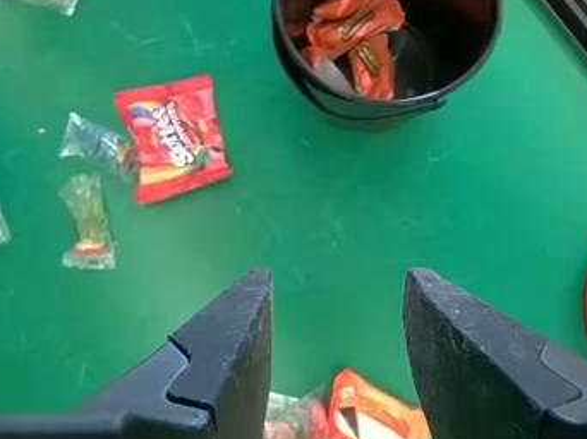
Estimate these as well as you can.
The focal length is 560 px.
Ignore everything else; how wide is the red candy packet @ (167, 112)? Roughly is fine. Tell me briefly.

Maybe 66 mm.

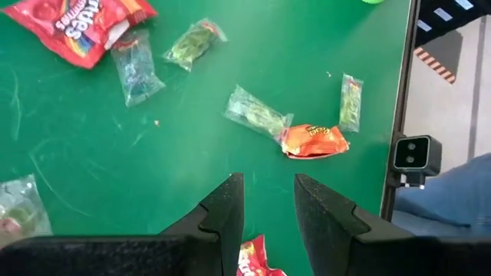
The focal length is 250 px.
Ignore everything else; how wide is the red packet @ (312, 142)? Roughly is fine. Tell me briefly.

Maybe 37 mm.

